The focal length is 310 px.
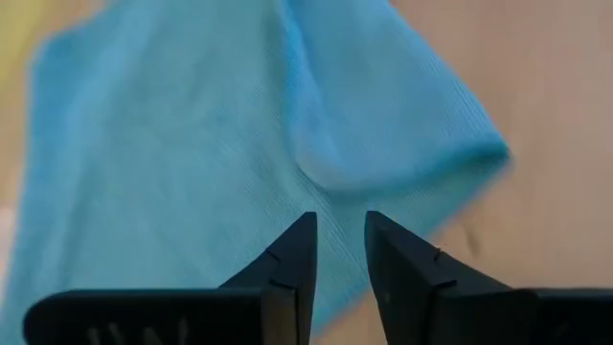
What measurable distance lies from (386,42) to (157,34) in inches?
7.02

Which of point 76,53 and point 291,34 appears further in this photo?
point 76,53

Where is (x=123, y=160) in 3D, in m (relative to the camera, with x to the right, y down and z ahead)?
(-0.126, -0.010, 0.208)

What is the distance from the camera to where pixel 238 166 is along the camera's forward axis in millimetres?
175

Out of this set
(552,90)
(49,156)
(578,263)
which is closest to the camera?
(578,263)

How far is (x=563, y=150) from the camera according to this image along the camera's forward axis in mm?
123

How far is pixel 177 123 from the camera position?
201 millimetres

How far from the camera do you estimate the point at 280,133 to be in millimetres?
171

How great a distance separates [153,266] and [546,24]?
0.763 feet

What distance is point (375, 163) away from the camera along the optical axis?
0.480 ft

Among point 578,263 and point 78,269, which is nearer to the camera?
point 578,263

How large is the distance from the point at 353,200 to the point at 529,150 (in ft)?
0.249

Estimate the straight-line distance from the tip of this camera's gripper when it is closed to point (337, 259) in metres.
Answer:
0.036

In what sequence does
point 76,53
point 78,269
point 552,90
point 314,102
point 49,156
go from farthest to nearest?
point 76,53, point 49,156, point 78,269, point 314,102, point 552,90

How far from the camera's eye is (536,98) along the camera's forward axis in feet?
0.436

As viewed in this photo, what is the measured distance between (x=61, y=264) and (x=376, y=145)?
0.211 metres

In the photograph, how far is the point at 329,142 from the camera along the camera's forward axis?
0.158 meters

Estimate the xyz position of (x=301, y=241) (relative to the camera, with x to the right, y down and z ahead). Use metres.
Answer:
(-0.002, 0.017, 0.079)

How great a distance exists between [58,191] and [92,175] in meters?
0.032

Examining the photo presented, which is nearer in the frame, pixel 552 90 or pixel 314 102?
pixel 552 90

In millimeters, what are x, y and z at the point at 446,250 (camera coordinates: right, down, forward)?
(56, 31, 127)

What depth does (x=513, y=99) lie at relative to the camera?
0.136 metres

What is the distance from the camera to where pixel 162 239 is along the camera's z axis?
17.7cm

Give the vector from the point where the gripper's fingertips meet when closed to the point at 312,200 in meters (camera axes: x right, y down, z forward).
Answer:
(-0.008, -0.007, 0.043)

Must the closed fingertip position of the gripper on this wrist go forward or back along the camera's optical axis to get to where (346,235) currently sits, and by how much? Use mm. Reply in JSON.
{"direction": "forward", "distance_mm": 33}

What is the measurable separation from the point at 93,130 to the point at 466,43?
252 mm

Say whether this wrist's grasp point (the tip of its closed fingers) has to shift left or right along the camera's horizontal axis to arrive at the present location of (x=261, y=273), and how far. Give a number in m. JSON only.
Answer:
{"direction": "left", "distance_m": 0.020}
